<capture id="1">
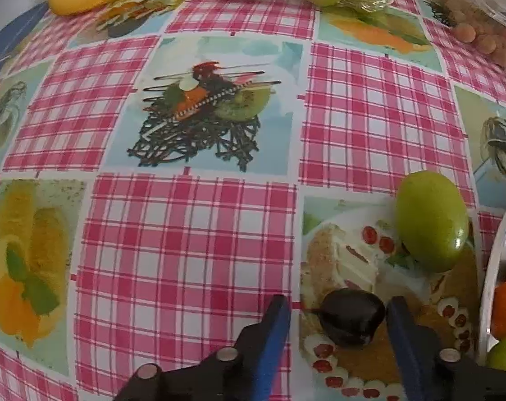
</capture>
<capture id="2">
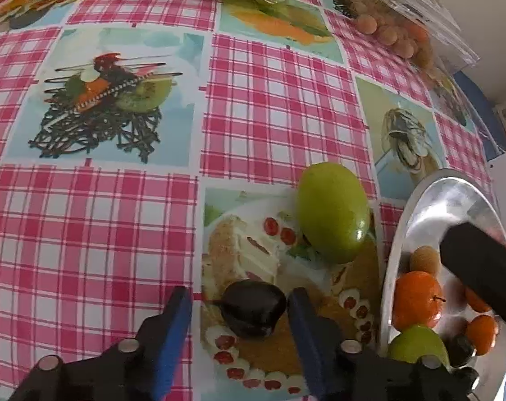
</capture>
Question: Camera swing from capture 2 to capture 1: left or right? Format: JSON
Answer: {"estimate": "left"}

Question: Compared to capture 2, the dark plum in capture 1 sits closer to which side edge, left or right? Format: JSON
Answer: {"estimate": "right"}

